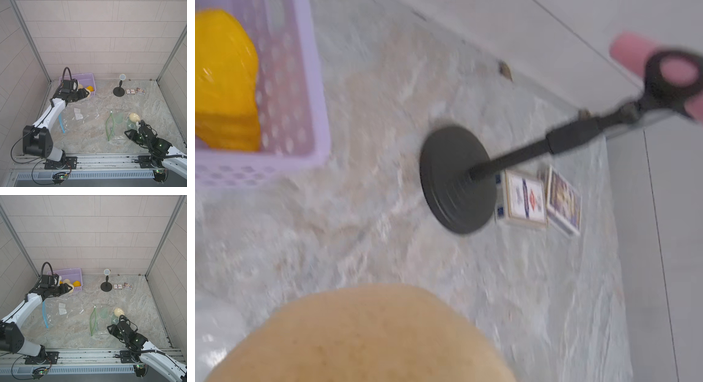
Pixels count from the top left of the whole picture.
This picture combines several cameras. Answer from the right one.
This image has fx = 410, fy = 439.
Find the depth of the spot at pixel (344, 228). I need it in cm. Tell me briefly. It's 34.4 cm away.
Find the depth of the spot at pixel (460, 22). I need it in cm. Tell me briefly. It's 55.4 cm away.
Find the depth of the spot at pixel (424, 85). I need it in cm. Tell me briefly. It's 47.2 cm away.
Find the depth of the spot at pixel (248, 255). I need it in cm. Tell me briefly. It's 27.3 cm away.
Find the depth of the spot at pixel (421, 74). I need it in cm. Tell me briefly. It's 47.4 cm away.
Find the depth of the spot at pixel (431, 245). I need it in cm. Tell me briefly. It's 42.4 cm away.
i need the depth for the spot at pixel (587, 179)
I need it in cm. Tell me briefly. The camera is 73.8 cm from the spot at pixel (587, 179).
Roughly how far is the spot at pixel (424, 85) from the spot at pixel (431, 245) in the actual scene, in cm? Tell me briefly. About 16.7 cm apart.
